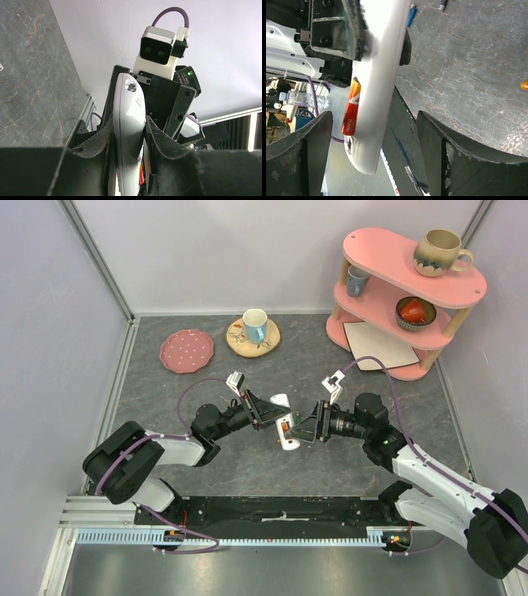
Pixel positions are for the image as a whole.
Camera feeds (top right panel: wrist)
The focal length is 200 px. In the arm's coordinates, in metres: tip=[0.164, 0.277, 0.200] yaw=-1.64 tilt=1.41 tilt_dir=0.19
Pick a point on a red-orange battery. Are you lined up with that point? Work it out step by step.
Red-orange battery: at (351, 107)
Where the gripper would land, going straight down: (373, 114)
Offset right in the image: about 0.000 m
Offset up in the image: about 0.002 m
Image right, in the arm's axes = (cos(yaw), sin(yaw)) = (cos(-1.64), sin(-1.64)) = (-0.069, -0.998)
Image up, in the arm's axes = (-sin(yaw), cos(yaw)) = (0.998, -0.069)
Move = offset right * image right + offset up * image up = 0.000 * (-0.069, -0.998) + 0.002 * (0.998, -0.069) = (0.002, 0.000) m
Target = tip + move = (0.164, 0.277) + (0.002, 0.000) = (0.166, 0.277) m
Distance to move = sqrt(0.002^2 + 0.000^2) = 0.002 m
Lined up (within 0.02 m)? 0.002 < 0.02, so yes
